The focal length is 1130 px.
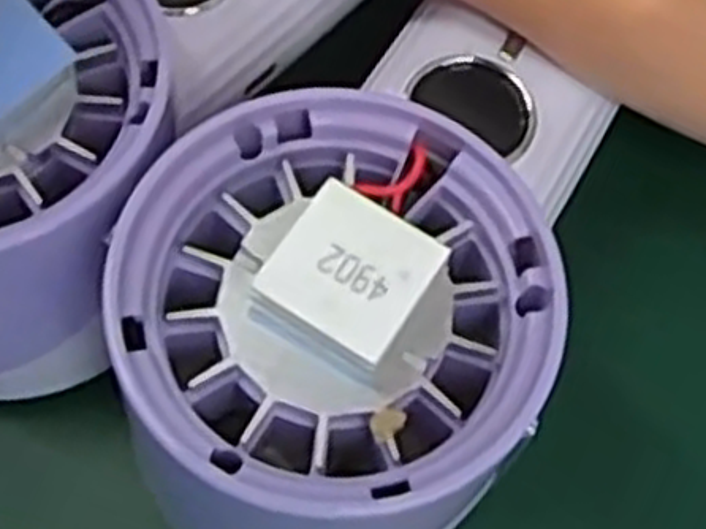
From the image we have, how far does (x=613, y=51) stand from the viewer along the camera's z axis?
0.608 feet

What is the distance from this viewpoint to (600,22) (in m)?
0.182

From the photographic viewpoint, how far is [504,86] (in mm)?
188

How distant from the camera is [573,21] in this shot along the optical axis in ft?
0.601

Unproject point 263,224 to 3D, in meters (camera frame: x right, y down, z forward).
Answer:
(-0.013, -0.006, 0.166)

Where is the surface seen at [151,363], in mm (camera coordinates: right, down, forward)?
(-27, 13, 154)

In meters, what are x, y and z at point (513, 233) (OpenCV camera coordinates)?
(0.024, -0.005, 0.167)

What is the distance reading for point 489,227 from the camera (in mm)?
169

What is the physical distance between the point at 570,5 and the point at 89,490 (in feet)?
0.399

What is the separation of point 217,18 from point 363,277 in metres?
0.066

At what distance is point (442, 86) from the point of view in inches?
7.45

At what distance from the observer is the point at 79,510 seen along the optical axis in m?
0.207

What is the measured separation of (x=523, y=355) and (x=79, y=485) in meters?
0.094

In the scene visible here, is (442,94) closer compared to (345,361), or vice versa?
(345,361)

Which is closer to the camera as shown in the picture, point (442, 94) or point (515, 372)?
point (515, 372)

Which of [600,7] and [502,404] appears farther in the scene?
[600,7]

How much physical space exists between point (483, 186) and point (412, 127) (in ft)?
0.047

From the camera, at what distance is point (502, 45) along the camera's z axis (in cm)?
19.6

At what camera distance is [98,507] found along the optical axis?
208 millimetres

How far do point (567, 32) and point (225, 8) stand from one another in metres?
0.060

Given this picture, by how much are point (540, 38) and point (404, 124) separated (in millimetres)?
33
